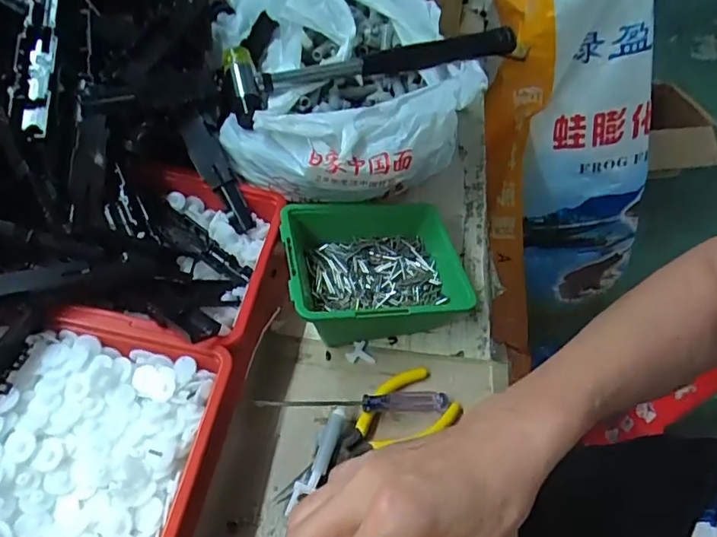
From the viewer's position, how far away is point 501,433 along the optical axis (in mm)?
269

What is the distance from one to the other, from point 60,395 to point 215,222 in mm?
165

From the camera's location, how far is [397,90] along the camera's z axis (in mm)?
441

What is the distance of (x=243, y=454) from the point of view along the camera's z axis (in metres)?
0.339

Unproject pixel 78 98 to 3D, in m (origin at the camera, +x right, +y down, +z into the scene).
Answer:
(-0.181, -0.110, 0.349)

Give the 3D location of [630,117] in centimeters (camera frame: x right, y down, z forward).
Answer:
(39.1, -21.7, 77.7)

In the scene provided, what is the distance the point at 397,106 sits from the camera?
387 mm

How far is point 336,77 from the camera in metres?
0.451

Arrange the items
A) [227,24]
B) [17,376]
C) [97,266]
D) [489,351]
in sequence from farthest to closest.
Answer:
[227,24] → [489,351] → [97,266] → [17,376]

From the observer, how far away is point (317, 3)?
0.468 meters

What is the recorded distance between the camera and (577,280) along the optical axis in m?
0.917

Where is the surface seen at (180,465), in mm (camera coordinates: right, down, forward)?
(-98, 108, 297)

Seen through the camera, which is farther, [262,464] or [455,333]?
[455,333]

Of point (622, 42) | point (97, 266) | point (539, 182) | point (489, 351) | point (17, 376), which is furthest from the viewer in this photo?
point (539, 182)

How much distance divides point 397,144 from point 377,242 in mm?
85

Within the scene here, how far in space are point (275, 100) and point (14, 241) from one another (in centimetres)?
20.9

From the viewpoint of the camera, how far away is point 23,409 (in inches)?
11.65

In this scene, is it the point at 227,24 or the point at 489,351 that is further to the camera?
the point at 227,24

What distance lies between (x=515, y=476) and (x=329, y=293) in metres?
0.190

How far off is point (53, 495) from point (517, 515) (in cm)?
23.2

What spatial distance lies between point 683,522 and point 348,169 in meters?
0.324

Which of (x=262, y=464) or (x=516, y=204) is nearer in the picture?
(x=262, y=464)

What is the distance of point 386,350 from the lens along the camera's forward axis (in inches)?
15.51
